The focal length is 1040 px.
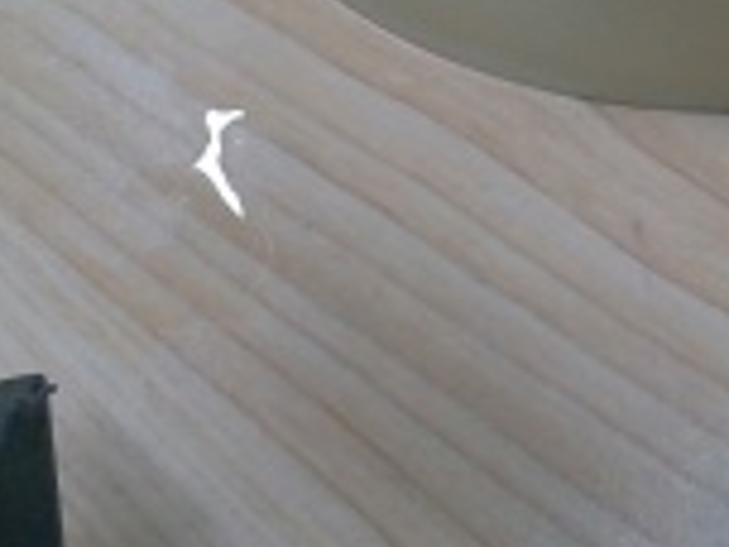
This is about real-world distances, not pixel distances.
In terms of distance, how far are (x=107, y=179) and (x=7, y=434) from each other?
0.053m

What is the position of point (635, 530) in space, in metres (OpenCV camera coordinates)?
(0.028, 0.026, 0.104)

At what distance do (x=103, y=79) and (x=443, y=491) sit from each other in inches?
2.77

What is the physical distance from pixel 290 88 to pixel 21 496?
0.070m

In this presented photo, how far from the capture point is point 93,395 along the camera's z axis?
11.2 cm

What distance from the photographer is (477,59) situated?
0.447ft

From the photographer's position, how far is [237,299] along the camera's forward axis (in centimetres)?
11.9

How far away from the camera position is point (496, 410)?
0.365 ft

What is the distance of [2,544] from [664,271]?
79 mm

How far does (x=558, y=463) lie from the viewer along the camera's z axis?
108mm

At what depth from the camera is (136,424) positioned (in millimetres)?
110

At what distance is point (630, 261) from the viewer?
122mm

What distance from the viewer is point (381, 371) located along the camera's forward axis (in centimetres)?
11.4

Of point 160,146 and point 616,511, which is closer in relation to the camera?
point 616,511

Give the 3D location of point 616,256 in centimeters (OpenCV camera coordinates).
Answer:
(2.9, -0.2, 12.2)

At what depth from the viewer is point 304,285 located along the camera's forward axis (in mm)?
120

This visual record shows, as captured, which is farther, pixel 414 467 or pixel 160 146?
pixel 160 146

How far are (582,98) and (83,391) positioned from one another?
0.072 metres

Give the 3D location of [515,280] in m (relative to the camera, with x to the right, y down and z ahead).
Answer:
(0.017, 0.001, 0.120)

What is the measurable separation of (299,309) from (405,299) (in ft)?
0.039
